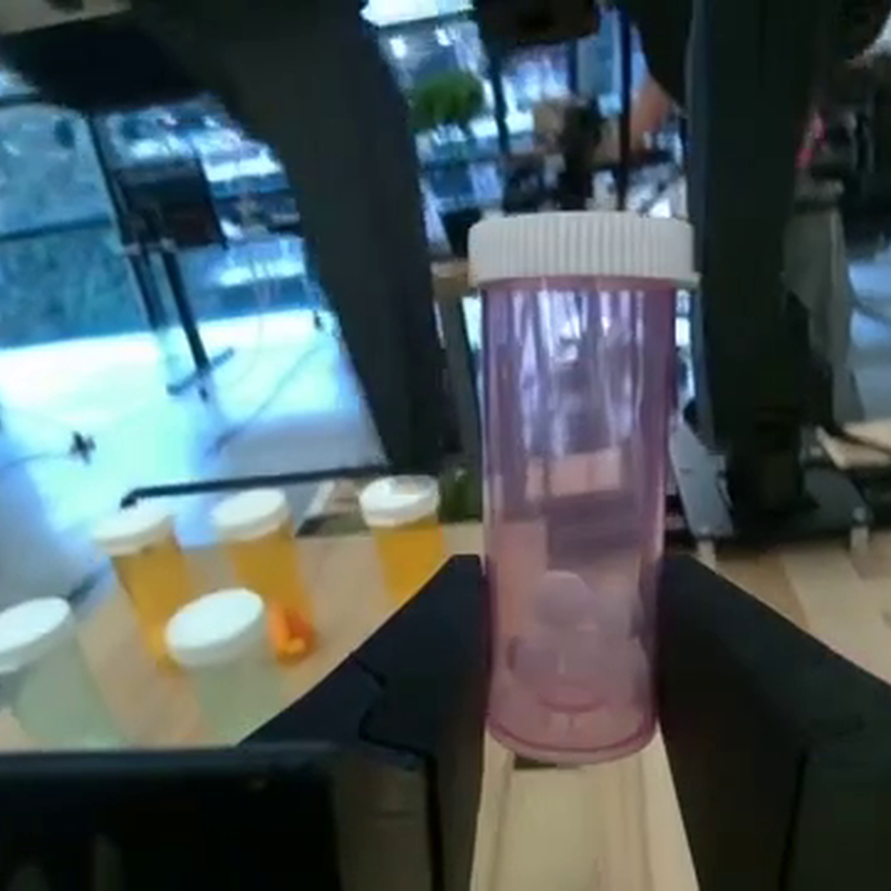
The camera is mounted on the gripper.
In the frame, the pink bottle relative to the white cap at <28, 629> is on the right.
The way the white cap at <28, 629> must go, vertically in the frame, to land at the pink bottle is up.
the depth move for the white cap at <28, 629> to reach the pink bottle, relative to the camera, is closer
